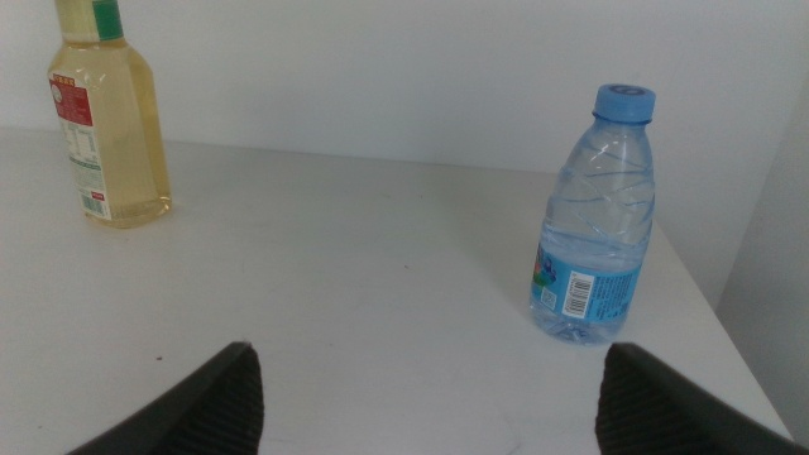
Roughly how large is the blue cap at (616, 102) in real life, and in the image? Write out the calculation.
True size: about 3.0 cm
Opposite edges: (596, 100), (652, 107)
Apparent size = sqrt((652 - 596)^2 + (107 - 100)^2) = 56 px
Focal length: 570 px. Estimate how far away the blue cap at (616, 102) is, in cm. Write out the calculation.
Distance from the camera = focal length * true size / apparent size = 570 * 3.0 / 56 = 30.5 cm
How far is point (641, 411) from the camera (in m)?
0.100
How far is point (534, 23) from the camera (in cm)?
57.8
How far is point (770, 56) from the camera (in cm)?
57.9
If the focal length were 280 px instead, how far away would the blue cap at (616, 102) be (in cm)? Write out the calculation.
Distance from the camera = focal length * true size / apparent size = 280 * 3.0 / 56 = 15.0 cm
